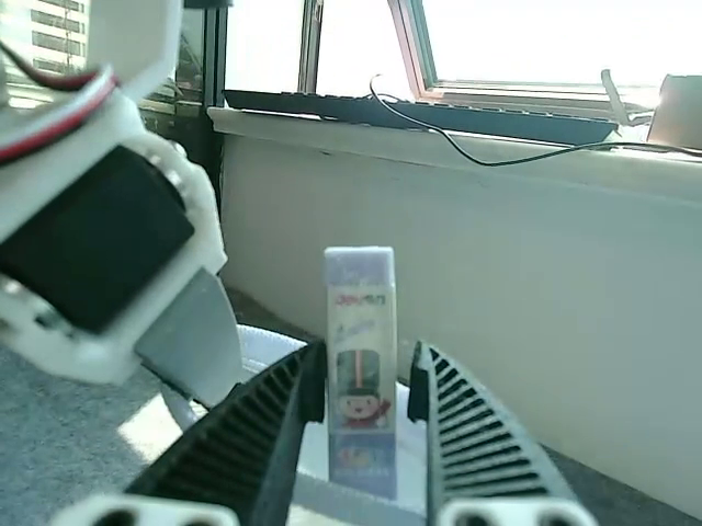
### distance from camera to the cream wall at pixel (570, 285)? Round it.
42 cm

### Depth estimate for the spot at pixel (554, 391), please. Round it.
44 cm

### At what distance from the camera does the dark sill at pixel (438, 113) appear? Round it.
44 cm

### What is the distance between the camera and the spot at pixel (265, 255)? Round it.
67 cm

### distance from camera to the spot at pixel (325, 374)? Round it.
12 cm

### the camera and the spot at pixel (299, 41) less than 200 cm apart? (yes/no)
Yes

